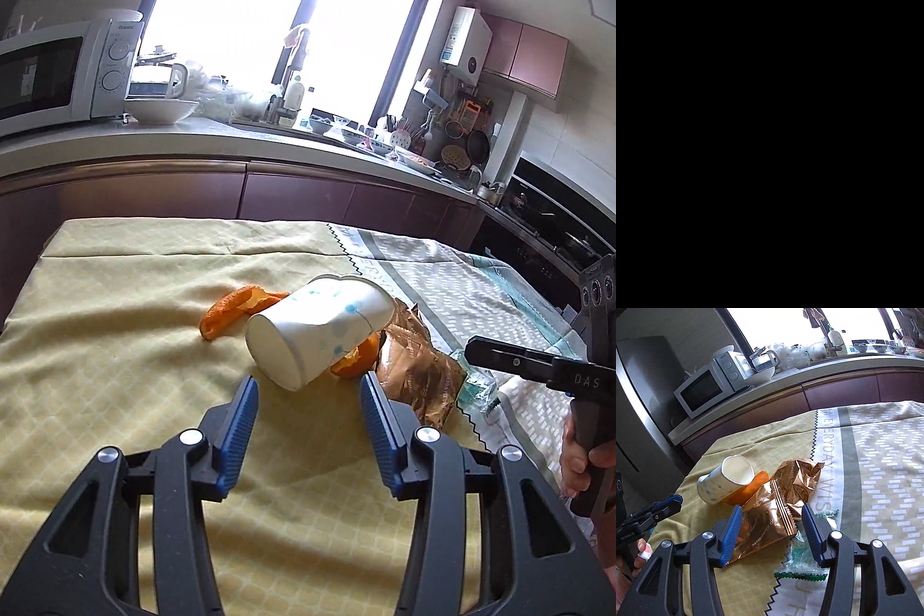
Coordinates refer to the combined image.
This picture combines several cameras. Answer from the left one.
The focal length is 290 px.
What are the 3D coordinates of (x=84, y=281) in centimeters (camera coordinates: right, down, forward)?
(-19.6, -2.4, 19.9)

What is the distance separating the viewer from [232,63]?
32.92 inches

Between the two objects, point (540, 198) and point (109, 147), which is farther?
point (540, 198)

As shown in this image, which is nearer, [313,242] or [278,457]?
[278,457]

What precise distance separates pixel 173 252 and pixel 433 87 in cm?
182.1

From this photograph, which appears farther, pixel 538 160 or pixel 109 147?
pixel 538 160

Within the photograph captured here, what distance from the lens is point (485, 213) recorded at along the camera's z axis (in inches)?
52.90

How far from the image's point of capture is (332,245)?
38.1cm

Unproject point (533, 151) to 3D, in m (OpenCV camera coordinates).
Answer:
(1.558, -1.079, 1.334)

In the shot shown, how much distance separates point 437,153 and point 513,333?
178.8cm

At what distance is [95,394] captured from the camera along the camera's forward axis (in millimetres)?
137

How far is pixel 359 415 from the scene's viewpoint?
0.190 meters

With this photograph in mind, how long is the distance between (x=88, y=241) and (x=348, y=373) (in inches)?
11.48

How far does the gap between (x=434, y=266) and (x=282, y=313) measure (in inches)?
14.57

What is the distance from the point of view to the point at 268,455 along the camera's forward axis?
150mm

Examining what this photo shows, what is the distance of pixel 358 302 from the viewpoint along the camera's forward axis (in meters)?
0.196

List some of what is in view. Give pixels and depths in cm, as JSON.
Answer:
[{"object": "paper cup", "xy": [320, 329], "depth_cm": 17.1}]

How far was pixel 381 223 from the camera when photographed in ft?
3.116
